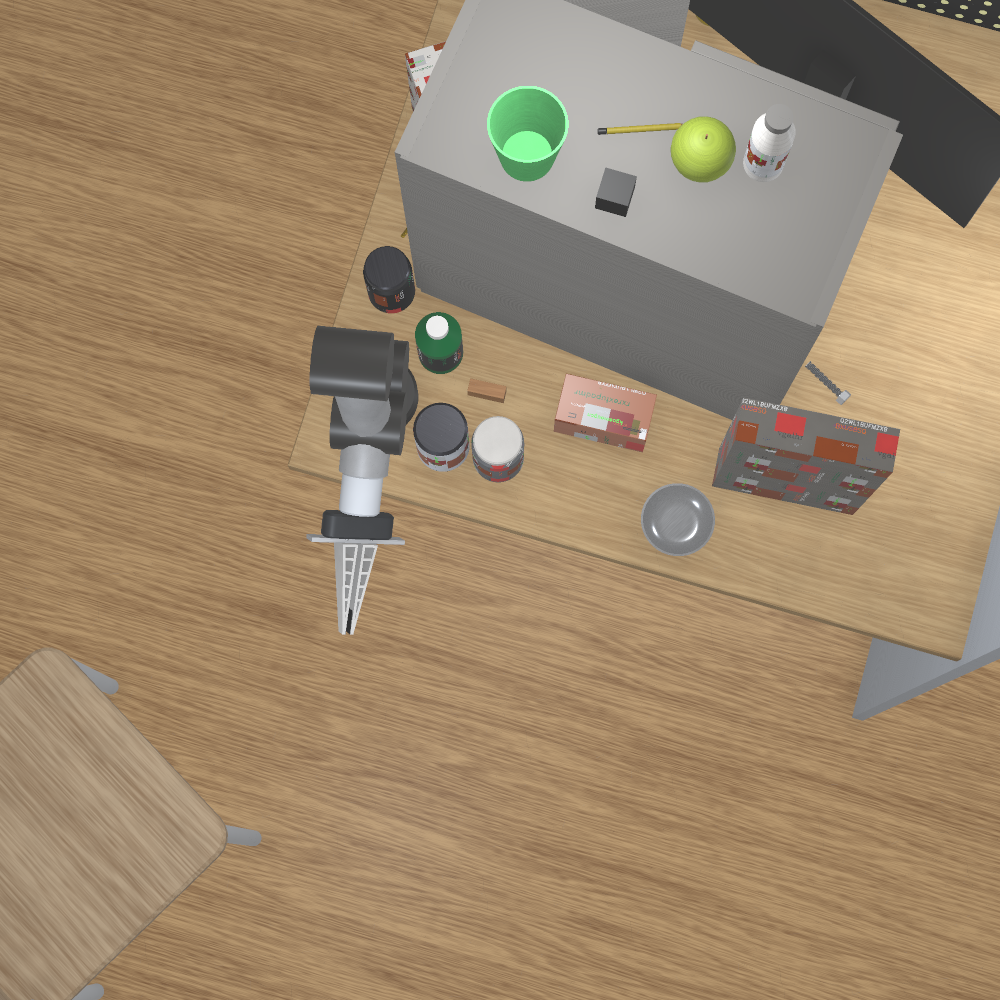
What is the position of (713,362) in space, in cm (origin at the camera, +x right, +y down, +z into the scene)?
(27.5, -17.7, 247.9)

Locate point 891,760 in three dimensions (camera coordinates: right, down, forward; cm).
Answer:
(70.4, 46.8, 345.4)

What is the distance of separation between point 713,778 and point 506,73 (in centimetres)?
160.6

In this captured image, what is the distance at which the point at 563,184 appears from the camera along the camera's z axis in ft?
7.29

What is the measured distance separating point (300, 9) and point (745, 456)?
5.607 ft

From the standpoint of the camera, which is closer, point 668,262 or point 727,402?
point 668,262

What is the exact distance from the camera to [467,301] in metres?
2.69

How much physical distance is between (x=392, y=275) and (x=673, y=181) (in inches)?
21.15

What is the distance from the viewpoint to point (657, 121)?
7.341 feet

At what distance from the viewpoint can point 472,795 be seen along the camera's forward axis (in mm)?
3447

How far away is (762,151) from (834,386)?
627 mm

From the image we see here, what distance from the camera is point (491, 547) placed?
3.53 metres

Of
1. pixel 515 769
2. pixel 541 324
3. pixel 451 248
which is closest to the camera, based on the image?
pixel 451 248

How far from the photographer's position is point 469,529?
3541mm

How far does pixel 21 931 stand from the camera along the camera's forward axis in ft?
9.70

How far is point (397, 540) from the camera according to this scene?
8.378ft

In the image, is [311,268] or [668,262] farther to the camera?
[311,268]

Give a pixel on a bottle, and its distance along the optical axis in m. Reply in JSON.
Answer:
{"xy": [769, 144], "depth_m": 2.121}

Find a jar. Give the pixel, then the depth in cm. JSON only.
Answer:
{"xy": [389, 279], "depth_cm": 262.7}
